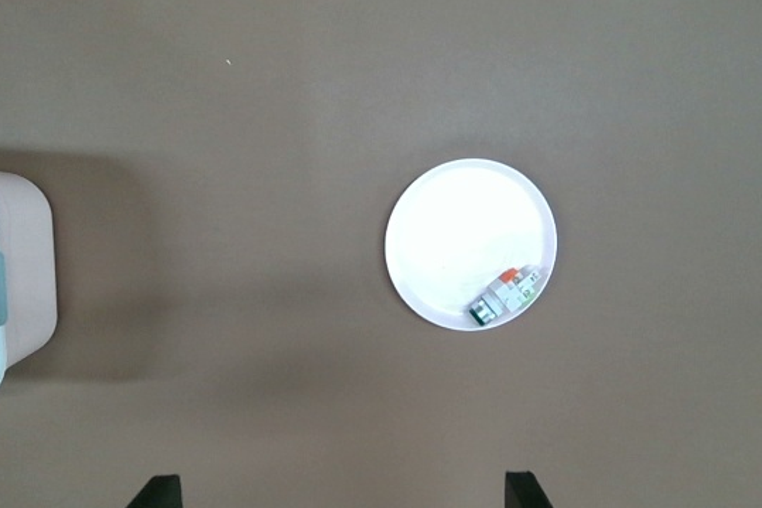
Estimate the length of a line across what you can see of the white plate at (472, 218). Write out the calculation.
Actual size ≈ 18.5 cm
Edge pixels: (410, 306), (532, 183)
Apparent size = √((532 − 410)² + (306 − 183)²) = 173 px
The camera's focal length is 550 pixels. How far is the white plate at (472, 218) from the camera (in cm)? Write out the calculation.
Distance from the camera = focal length × actual size / apparent size = 550 × 18.5 / 173 = 58.8 cm
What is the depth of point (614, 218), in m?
0.599
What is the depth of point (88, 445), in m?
0.642
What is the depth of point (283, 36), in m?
0.567
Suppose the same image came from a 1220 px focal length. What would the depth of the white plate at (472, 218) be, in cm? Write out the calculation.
Distance from the camera = focal length × actual size / apparent size = 1220 × 18.5 / 173 = 130.5 cm
